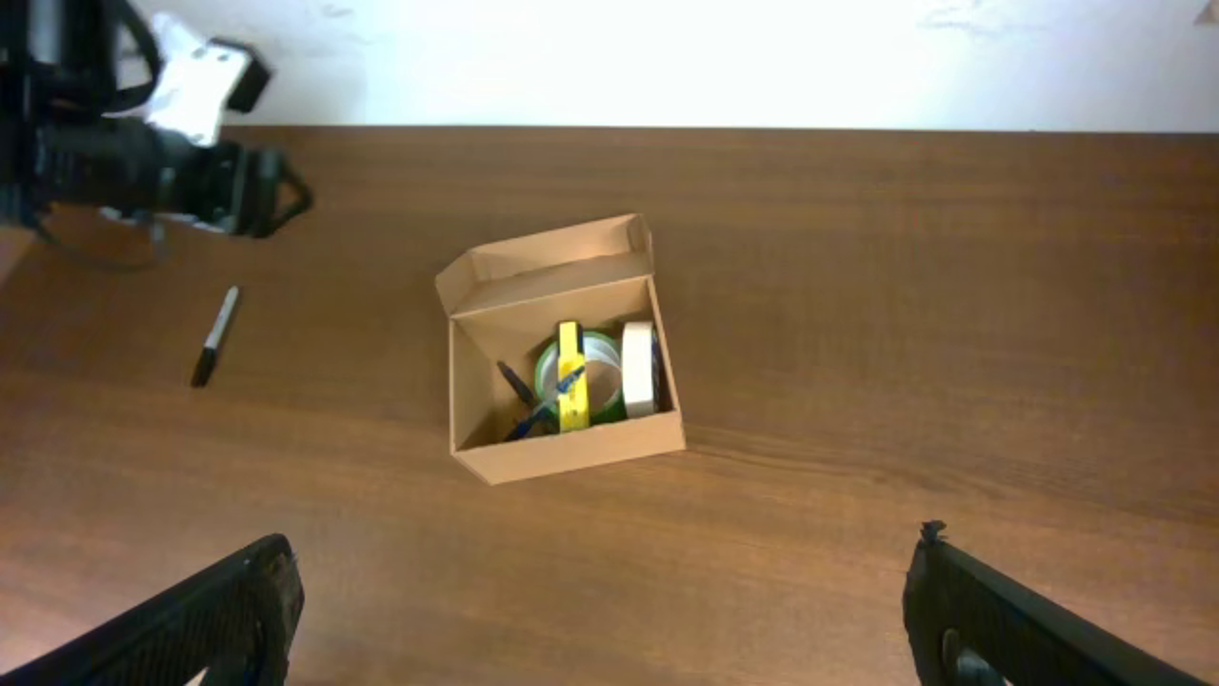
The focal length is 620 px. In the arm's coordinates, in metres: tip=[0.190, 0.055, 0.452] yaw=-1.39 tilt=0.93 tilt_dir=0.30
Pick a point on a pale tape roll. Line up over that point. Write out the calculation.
Pale tape roll: at (640, 345)
Where the gripper would land: (695, 650)
Error right in the image ~ -0.029 m
Error up in the image ~ 0.237 m
Image right, in the arm's axes = (cos(yaw), sin(yaw)) = (cos(-1.39), sin(-1.39)) = (0.180, -0.984)
Image up, in the arm's axes = (-sin(yaw), cos(yaw)) = (0.984, 0.180)
Move = error right * image right + error up * image up = -0.029 * (0.180, -0.984) + 0.237 * (0.984, 0.180) = (0.228, 0.071) m
Goal = tip + move = (0.190, 0.055) + (0.228, 0.071) = (0.418, 0.126) m
Length of the move = sqrt(0.228**2 + 0.071**2) = 0.239 m
Already lined up (within 0.02 m)? 0.239 >= 0.02, so no
